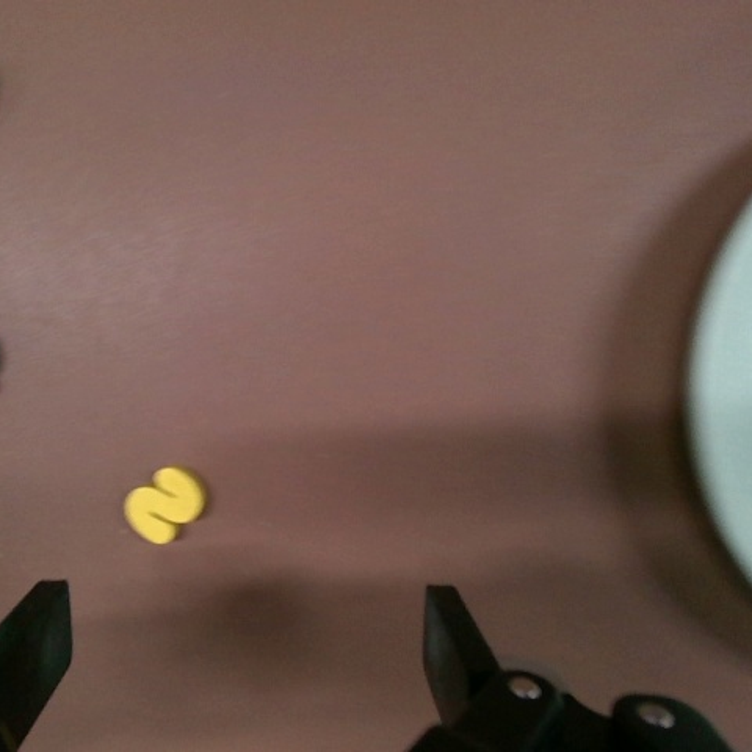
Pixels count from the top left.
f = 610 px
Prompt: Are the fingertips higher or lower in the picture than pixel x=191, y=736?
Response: higher

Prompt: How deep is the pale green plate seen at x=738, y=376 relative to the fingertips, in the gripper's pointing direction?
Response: 0.033 metres

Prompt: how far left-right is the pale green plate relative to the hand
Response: right 0.154 metres

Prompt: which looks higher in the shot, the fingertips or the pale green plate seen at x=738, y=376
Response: the pale green plate seen at x=738, y=376

